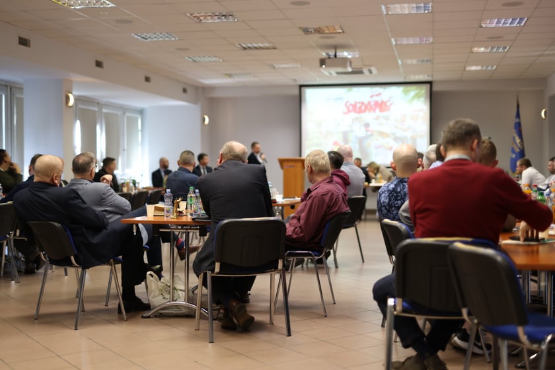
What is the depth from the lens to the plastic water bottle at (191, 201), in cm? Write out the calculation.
Edges: (191, 185), (189, 215)
True size across the line of sight ≈ 25.0 cm
Size in pixels = √((191 - 189)² + (215 - 185)²) = 30 px
Focal length ≈ 630 px
Depth = focal length × true size / size in pixels = 630 × 25.0 / 30 = 525.0 cm
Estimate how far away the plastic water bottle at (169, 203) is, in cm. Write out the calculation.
Edges: (168, 188), (168, 217)
True size across the line of sight ≈ 23.5 cm
Size in pixels = 217 - 188 = 29 px
Depth = focal length × true size / size in pixels = 630 × 23.5 / 29 = 510.5 cm
